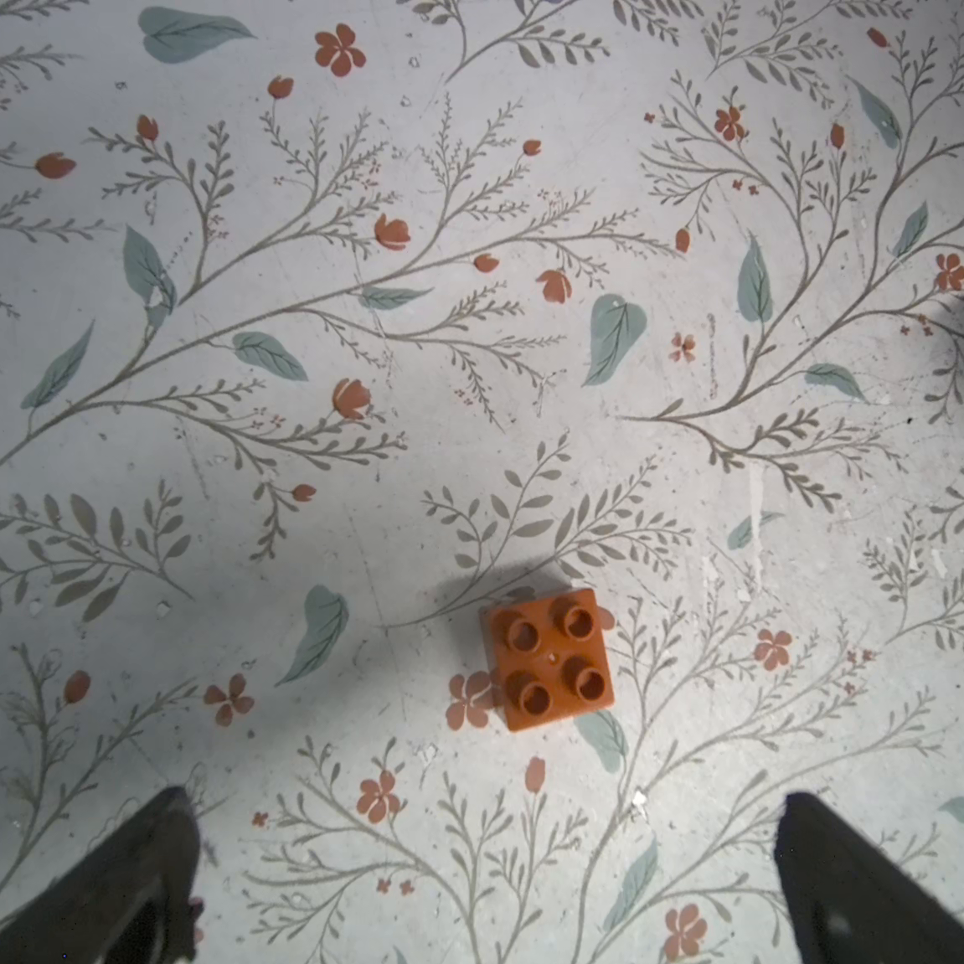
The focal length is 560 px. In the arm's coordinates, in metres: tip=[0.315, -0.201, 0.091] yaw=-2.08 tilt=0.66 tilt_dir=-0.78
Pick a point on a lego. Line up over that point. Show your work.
Lego: pixel (544, 636)
Going straight down, the gripper lands at: (453, 726)
Error right in the picture ~ 0.023 m
Error up in the picture ~ 0.025 m
Picture right, in the arm's axes = (cos(yaw), sin(yaw)) = (cos(-2.08), sin(-2.08)) = (-0.487, -0.873)
Picture up, in the arm's axes = (-sin(yaw), cos(yaw)) = (0.873, -0.487)
Move = error right * picture right + error up * picture up = 0.023 * (-0.487, -0.873) + 0.025 * (0.873, -0.487) = (0.011, -0.032) m
New position = tip + move = (0.315, -0.201) + (0.011, -0.032) = (0.326, -0.233) m
Distance to move = sqrt(0.011**2 + (-0.032)**2) = 0.034 m
Already lined up (within 0.02 m)? 0.034 >= 0.02, so no
